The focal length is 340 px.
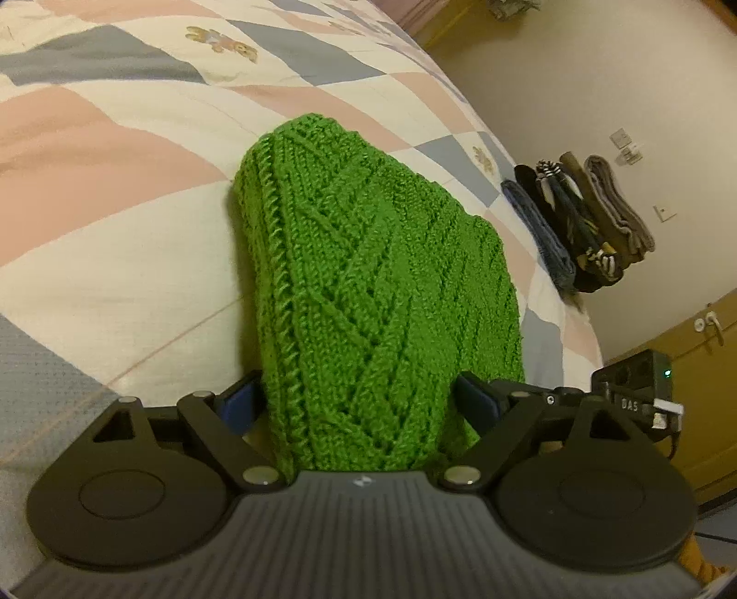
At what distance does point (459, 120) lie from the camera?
0.533 meters

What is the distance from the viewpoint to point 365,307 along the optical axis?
124 mm

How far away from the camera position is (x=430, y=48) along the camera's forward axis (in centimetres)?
184.4

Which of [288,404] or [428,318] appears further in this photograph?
[428,318]

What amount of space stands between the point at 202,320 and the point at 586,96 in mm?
1926

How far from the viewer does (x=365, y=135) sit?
326 millimetres

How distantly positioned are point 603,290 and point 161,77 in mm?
1705

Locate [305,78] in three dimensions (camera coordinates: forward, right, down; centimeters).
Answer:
(31.6, -6.2, -23.4)

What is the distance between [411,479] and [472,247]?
191 millimetres

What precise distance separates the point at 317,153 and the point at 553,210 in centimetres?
57.8

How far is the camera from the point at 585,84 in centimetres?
123.3

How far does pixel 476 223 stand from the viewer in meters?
0.248

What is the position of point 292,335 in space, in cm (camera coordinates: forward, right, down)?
(11.0, -2.3, 1.3)

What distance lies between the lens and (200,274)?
0.132 m

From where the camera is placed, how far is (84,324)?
0.092m

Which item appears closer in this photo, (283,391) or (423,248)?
(283,391)

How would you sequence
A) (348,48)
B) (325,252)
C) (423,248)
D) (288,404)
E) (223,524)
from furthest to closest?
1. (348,48)
2. (423,248)
3. (325,252)
4. (288,404)
5. (223,524)

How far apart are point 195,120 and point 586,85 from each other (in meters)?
1.898

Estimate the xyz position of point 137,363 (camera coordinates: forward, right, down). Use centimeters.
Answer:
(10.1, -7.9, 2.5)

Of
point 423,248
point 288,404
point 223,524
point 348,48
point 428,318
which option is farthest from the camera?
point 348,48

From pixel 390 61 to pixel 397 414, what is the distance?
1.705 feet

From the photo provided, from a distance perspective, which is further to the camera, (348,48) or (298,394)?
(348,48)

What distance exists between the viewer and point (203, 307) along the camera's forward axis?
128 mm
